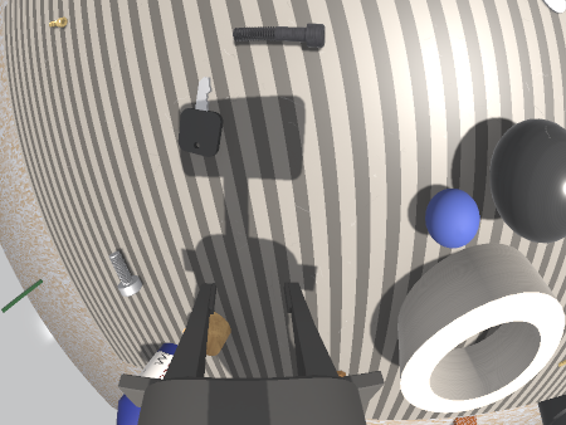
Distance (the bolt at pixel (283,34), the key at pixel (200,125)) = 3 in
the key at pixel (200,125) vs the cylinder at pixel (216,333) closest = the key
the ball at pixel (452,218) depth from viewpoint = 4 in
